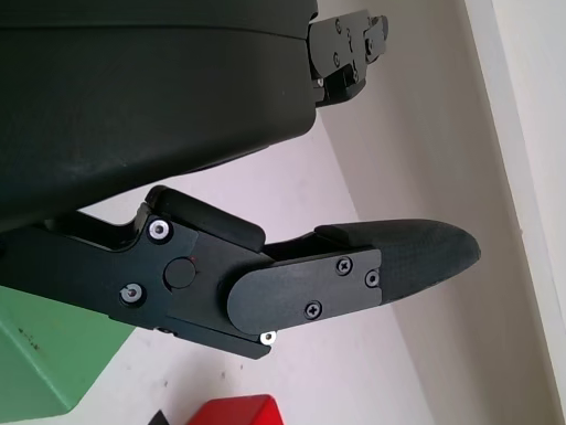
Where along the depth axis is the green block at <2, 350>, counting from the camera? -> The green block at <2, 350> sits about 11.3 centimetres away.
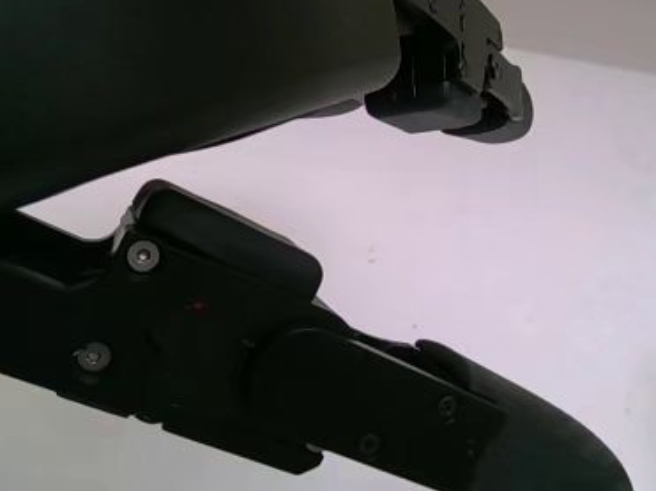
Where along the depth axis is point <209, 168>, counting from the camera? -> Point <209, 168> sits about 39.3 centimetres away.
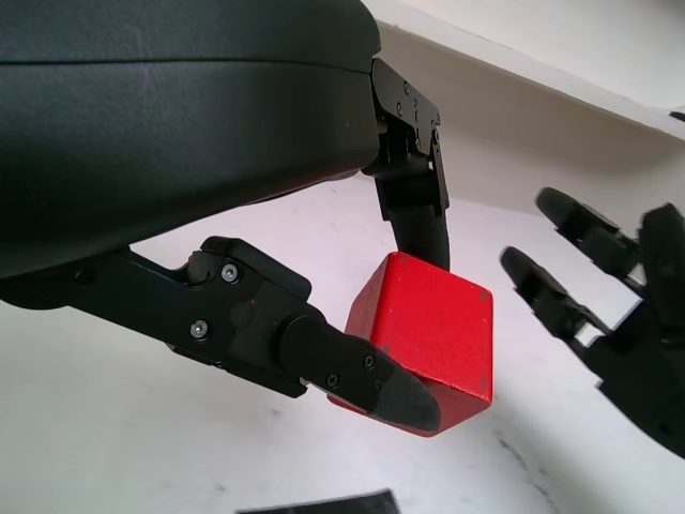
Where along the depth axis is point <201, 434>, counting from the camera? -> Point <201, 434> sits about 21.0 centimetres away.
